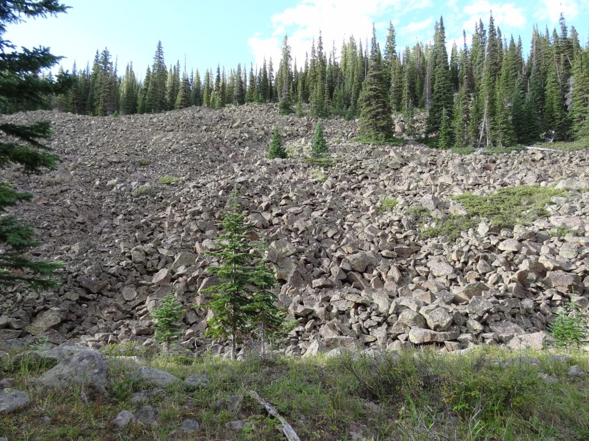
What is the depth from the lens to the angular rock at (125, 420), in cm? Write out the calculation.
Opposite edges: (112, 421), (135, 421)
Actual size parallel to the image plane ≈ 30.4 cm
Size in pixels = 135 − 112 = 23 px
Focal length ≈ 300 px
Distance from the camera = focal length × actual size / size in pixels = 300 × 30.4 / 23 = 396.5 cm
